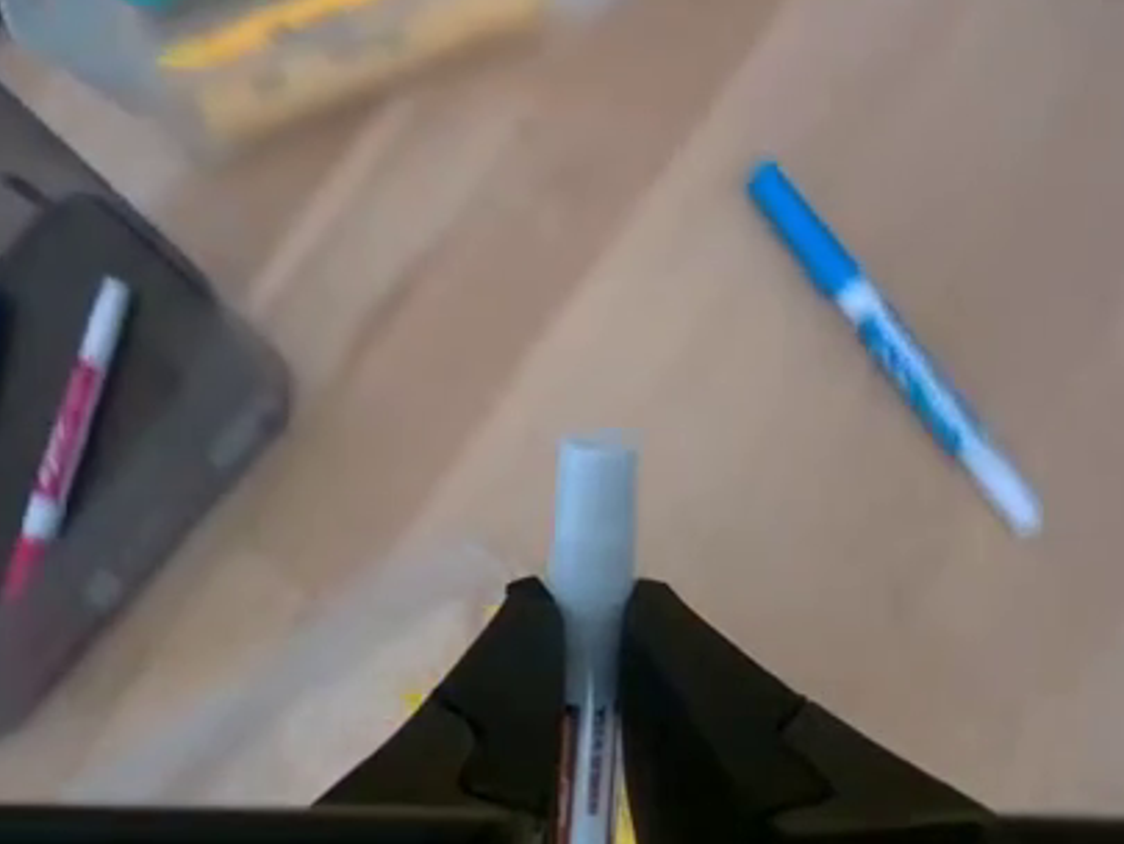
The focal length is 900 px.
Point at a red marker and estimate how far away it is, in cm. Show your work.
Pixel: (56, 473)
Edge pixels: (18, 596), (117, 281)
Apparent size = sqrt((117 - 18)^2 + (596 - 281)^2) = 330 px
Actual size ≈ 11.0 cm
Distance = focal length * actual size / apparent size = 900 * 11.0 / 330 = 30.0 cm
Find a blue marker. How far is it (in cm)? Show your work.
Pixel: (828, 262)
Edge pixels: (757, 174), (1036, 530)
Apparent size = sqrt((1036 - 757)^2 + (530 - 174)^2) = 452 px
Actual size ≈ 13.9 cm
Distance = focal length * actual size / apparent size = 900 * 13.9 / 452 = 27.7 cm
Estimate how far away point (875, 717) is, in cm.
27.2
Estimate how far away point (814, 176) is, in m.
0.289
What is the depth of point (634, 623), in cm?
9.2
